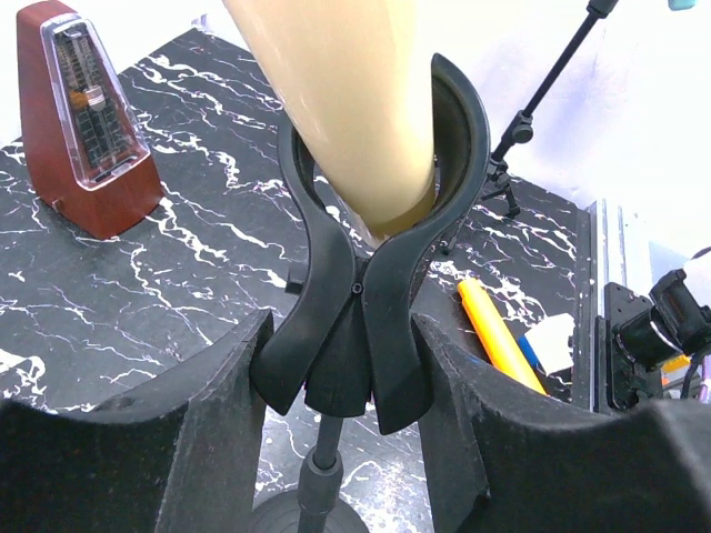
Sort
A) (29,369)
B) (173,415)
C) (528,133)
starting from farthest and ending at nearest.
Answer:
(528,133), (29,369), (173,415)

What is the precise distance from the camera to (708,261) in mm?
426

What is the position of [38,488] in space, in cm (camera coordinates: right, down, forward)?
(-3.1, 2.2, 4.4)

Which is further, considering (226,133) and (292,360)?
(226,133)

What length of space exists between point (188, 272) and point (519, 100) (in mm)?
537

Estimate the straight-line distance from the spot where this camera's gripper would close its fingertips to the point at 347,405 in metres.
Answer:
0.034

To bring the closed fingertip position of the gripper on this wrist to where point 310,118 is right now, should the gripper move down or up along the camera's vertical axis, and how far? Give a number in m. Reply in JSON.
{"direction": "up", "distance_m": 0.053}

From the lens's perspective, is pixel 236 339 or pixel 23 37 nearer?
pixel 236 339

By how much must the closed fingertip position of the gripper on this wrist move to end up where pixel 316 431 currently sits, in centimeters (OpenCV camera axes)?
(-2.7, 13.0, 24.9)

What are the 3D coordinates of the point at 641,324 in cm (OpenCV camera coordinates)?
(35.5, 6.6, 52.0)

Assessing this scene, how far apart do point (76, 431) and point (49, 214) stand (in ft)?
1.647

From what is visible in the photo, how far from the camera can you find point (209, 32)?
2.375 feet

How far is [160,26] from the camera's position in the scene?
656 millimetres

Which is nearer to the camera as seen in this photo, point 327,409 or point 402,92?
point 402,92

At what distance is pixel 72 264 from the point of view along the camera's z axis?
428 millimetres

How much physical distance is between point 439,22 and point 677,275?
450mm

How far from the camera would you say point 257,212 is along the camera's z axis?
1.727 feet

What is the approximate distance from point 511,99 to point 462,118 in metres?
0.617

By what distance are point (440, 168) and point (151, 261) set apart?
0.393 metres

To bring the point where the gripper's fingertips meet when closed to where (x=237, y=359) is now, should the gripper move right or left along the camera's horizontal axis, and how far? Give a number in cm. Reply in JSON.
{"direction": "left", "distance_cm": 2.5}

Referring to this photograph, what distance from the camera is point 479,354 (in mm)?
493

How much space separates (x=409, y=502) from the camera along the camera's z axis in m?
0.383

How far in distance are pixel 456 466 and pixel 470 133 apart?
0.086 meters

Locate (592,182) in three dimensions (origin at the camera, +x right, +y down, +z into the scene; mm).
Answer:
(406, -145, 715)

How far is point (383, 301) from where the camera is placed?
117mm

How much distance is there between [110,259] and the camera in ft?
1.449

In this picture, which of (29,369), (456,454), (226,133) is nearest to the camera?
(456,454)
